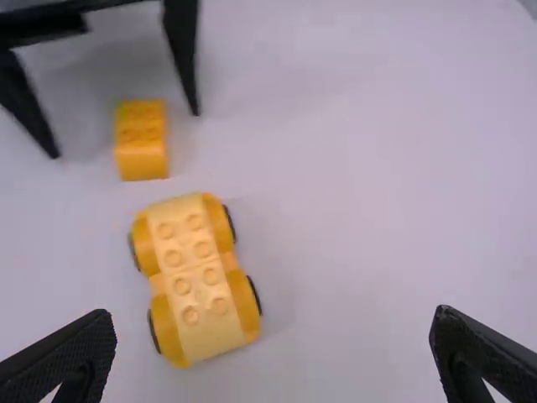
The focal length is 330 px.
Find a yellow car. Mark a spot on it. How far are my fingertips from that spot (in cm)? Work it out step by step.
Where the fingertips would meet: at (271, 326), depth: about 9.5 cm
Yellow car: at (204, 314), depth: about 16.8 cm
Forward = object depth - fingertip depth = 16.8 - 9.5 = 7.3 cm
Right of the fingertips: about -3.4 cm
Down from the fingertips: about 2.1 cm
Distance = sqrt(forward^2 + right^2 + down^2) = sqrt(7.3^2 + (-3.4)^2 + 2.1^2) = 8.3 cm
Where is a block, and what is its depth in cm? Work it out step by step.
Location: (140, 150)
Edge pixels: (138, 100), (142, 179)
Apparent size = sqrt((142 - 138)^2 + (179 - 100)^2) = 79 px
Actual size: about 5.5 cm
Depth = focal length * actual size / apparent size = 330 * 5.5 / 79 = 23.0 cm
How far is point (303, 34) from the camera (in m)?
0.296
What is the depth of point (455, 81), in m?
0.303
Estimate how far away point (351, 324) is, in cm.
21.5
